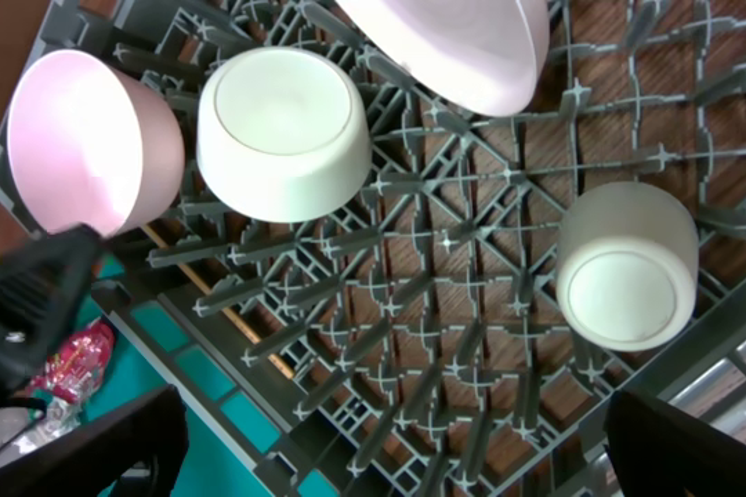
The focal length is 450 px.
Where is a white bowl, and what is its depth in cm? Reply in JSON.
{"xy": [90, 138], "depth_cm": 28.7}
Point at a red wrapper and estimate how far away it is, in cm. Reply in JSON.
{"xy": [78, 362], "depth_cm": 46.6}
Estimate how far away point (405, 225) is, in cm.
29.4
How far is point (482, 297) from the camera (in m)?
0.28
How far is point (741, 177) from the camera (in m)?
0.23
